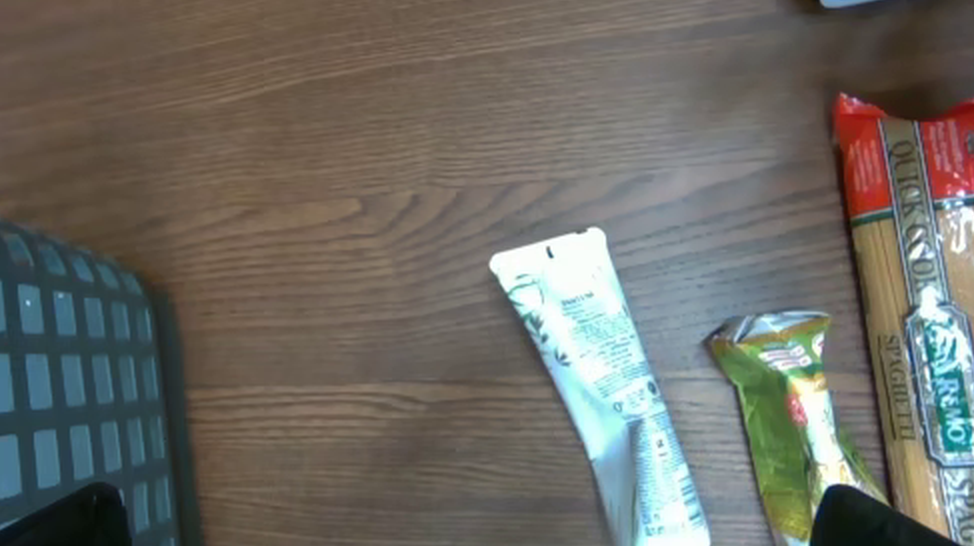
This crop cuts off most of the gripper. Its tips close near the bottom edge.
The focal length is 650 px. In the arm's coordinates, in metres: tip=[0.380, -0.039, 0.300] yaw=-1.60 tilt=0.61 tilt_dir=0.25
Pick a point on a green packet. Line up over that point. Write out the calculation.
Green packet: at (765, 347)
Where the gripper would land: (553, 411)
Gap right in the picture ~ 0.108 m
Gap up in the picture ~ 0.036 m
Picture right, in the arm's axes = (cos(yaw), sin(yaw)) = (cos(-1.60), sin(-1.60)) = (-0.029, -1.000)
Picture up, in the arm's axes = (-sin(yaw), cos(yaw)) = (1.000, -0.029)
Move = gap right * picture right + gap up * picture up = 0.108 * (-0.029, -1.000) + 0.036 * (1.000, -0.029) = (0.033, -0.109) m
New position = tip + move = (0.380, -0.039) + (0.033, -0.109) = (0.413, -0.148) m
Length of the move = sqrt(0.033**2 + (-0.109)**2) = 0.114 m
Lined up already (within 0.02 m)? 0.114 >= 0.02, so no
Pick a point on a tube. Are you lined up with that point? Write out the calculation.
Tube: at (557, 273)
Where the gripper would land: (553, 411)
Gap right in the picture ~ 0.005 m
Gap up in the picture ~ 0.080 m
Picture right, in the arm's axes = (cos(yaw), sin(yaw)) = (cos(-1.60), sin(-1.60)) = (-0.029, -1.000)
Picture up, in the arm's axes = (-sin(yaw), cos(yaw)) = (1.000, -0.029)
Move = gap right * picture right + gap up * picture up = 0.005 * (-0.029, -1.000) + 0.080 * (1.000, -0.029) = (0.080, -0.007) m
New position = tip + move = (0.380, -0.039) + (0.080, -0.007) = (0.460, -0.046) m
Length of the move = sqrt(0.080**2 + (-0.007)**2) = 0.080 m
Lined up (within 0.02 m)? 0.080 >= 0.02, so no
